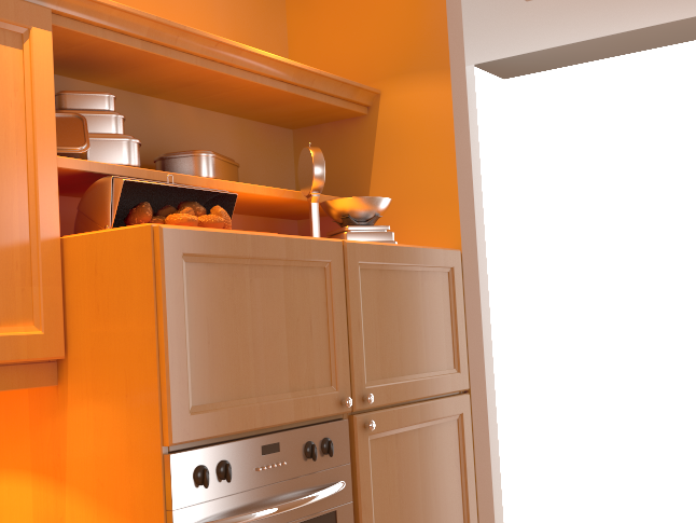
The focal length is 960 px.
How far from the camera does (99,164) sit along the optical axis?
6.89 feet

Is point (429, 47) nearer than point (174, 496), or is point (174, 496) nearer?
point (174, 496)

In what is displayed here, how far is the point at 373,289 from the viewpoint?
2.41m

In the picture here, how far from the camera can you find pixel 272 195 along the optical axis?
8.44ft

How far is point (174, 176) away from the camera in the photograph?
228 cm

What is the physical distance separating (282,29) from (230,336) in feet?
4.99

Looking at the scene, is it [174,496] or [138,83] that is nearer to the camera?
[174,496]

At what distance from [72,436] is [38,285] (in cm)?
31

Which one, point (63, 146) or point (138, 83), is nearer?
point (63, 146)

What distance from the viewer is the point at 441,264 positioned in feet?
8.81

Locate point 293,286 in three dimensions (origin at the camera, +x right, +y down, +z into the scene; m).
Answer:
(-0.12, 0.06, 2.14)

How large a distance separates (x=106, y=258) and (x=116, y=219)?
0.27 meters

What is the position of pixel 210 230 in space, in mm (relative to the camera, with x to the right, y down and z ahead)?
(-273, -62, 1928)

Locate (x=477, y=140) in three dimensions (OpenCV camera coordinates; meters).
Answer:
(0.59, -0.55, 4.29)

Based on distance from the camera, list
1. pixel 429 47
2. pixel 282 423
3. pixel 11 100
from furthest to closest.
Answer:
pixel 429 47 > pixel 282 423 > pixel 11 100

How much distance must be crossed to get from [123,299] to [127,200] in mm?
346

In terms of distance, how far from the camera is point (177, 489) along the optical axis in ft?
5.88

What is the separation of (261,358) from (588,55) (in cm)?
299

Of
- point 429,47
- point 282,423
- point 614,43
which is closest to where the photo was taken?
point 282,423

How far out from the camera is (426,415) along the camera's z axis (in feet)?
8.35

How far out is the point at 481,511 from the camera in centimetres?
275

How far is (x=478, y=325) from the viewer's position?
284cm

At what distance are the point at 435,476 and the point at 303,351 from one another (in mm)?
667
